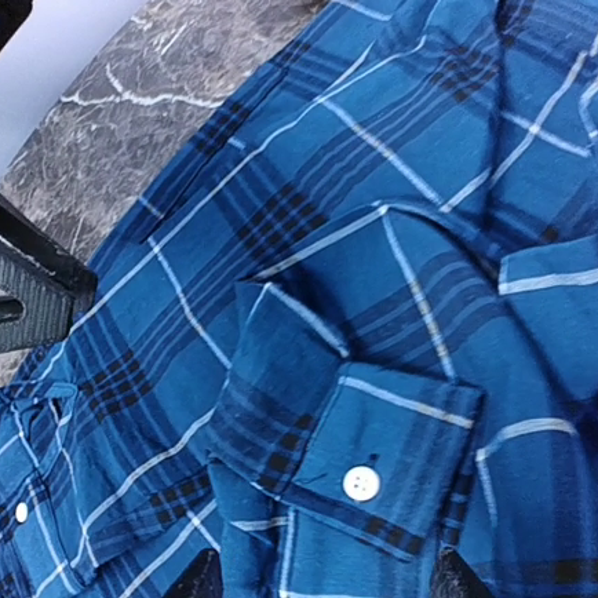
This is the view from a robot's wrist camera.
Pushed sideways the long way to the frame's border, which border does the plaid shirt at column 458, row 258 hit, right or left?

left

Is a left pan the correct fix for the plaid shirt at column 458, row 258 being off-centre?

no

